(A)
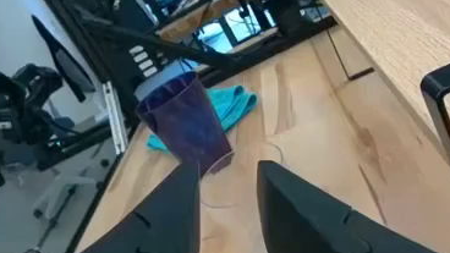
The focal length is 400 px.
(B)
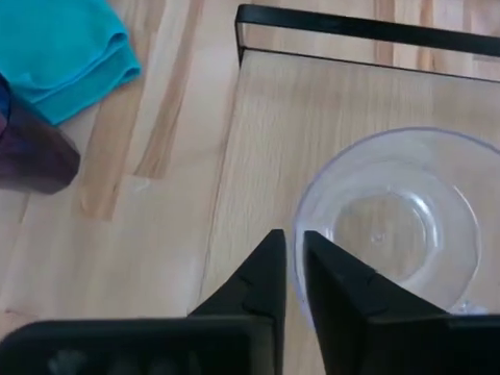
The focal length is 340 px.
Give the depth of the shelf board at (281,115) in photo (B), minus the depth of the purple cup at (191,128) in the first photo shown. -266 mm
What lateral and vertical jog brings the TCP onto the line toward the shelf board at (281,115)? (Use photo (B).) Left: 4 mm; up: 25 mm
